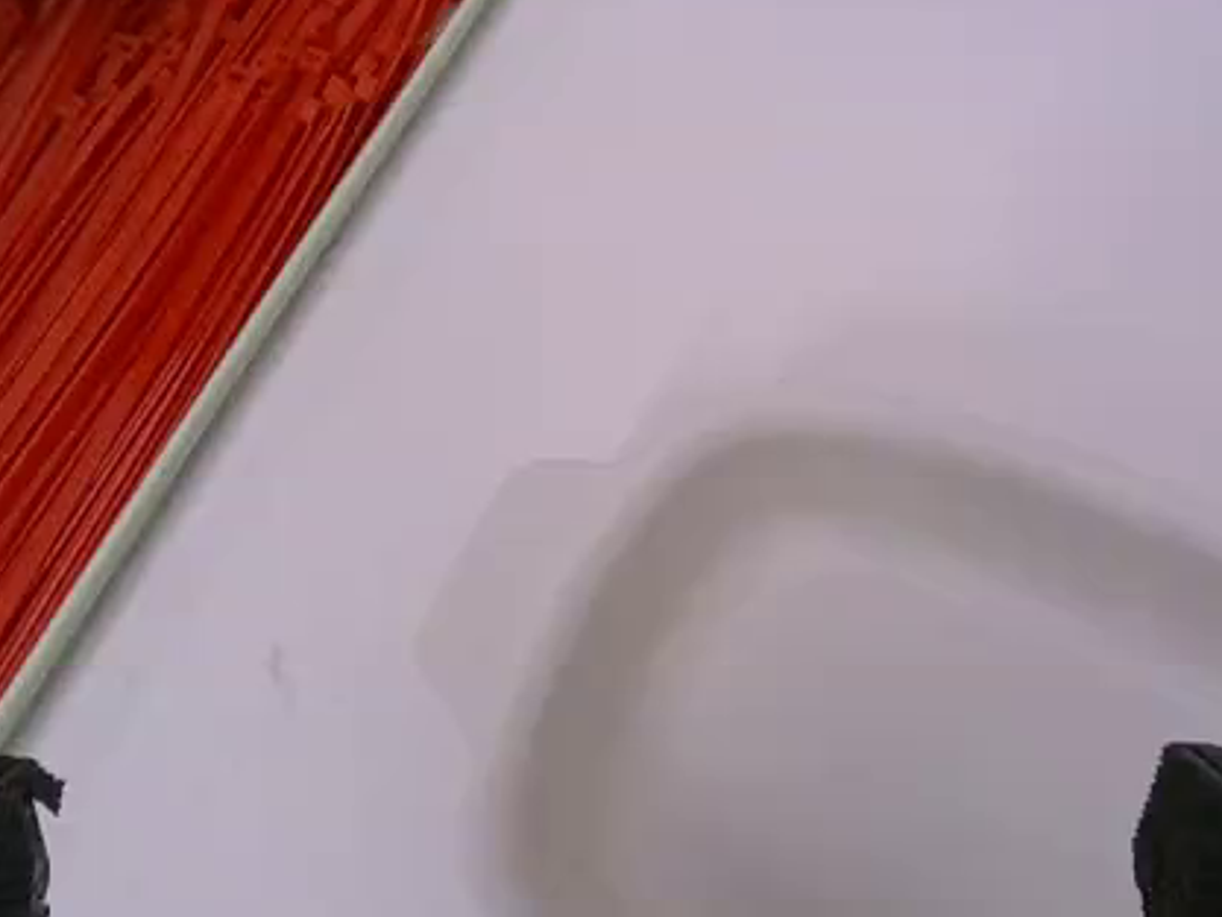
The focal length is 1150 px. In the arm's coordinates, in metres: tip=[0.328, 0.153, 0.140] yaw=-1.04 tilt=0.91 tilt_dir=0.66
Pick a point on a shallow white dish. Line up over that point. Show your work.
Shallow white dish: at (912, 651)
Spot straight below the gripper: (736, 893)
Offset right in the picture ≈ 0.044 m
Offset up in the picture ≈ 0.051 m
Picture right, in the arm's axes = (cos(yaw), sin(yaw)) = (cos(-1.04), sin(-1.04)) = (0.506, -0.862)
Picture up, in the arm's axes = (-sin(yaw), cos(yaw)) = (0.862, 0.506)
Move = offset right × picture right + offset up × picture up = 0.044 × (0.506, -0.862) + 0.051 × (0.862, 0.506) = (0.066, -0.012) m
New position = tip + move = (0.328, 0.153) + (0.066, -0.012) = (0.394, 0.141) m
Distance to move = √(0.066² + (-0.012)²) = 0.067 m
Lined up to begin with (within 0.02 m)? 0.067 ≥ 0.02, so no
